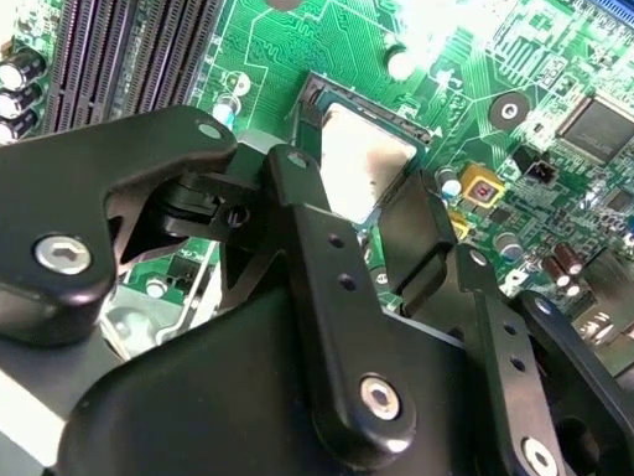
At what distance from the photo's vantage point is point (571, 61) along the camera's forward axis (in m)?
0.141

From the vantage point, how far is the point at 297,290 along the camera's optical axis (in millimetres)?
83

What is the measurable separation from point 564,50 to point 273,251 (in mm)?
106

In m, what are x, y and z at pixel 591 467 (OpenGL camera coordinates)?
(0.058, -0.048, -0.100)

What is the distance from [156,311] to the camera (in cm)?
21.7

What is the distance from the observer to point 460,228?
0.169m

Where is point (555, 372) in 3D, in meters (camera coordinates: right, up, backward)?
(0.056, -0.032, -0.113)

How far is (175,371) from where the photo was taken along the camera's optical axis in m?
0.063

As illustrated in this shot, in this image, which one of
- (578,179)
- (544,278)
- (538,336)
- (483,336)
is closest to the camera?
(483,336)

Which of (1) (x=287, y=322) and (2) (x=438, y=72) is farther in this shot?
(2) (x=438, y=72)

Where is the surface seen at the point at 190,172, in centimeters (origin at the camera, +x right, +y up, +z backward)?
(-2.7, 1.4, -10.5)

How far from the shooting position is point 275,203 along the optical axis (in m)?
0.103

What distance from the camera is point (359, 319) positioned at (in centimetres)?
7.8

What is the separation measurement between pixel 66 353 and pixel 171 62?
97mm

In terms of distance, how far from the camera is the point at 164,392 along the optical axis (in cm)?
6.0

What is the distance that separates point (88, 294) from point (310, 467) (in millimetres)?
37

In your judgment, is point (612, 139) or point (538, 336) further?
point (612, 139)

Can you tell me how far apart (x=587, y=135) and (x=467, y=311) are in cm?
8.6

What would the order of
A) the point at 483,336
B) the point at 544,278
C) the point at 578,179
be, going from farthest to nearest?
the point at 544,278, the point at 578,179, the point at 483,336

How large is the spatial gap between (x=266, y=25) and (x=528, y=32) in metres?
0.073

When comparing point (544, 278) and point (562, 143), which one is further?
point (544, 278)

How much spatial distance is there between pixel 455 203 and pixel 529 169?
0.027m

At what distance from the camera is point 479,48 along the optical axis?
140 millimetres
